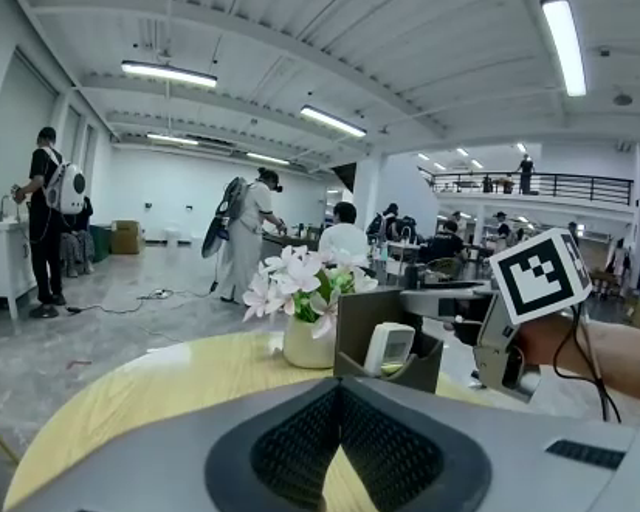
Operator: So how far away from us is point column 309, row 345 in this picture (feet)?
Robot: 1.2
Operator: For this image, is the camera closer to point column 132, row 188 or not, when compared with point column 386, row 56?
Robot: Nope
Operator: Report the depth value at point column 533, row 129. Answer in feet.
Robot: 7.4
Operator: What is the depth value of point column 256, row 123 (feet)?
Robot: 14.3
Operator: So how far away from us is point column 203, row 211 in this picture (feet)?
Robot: 17.8
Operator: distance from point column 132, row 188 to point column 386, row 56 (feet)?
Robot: 19.5
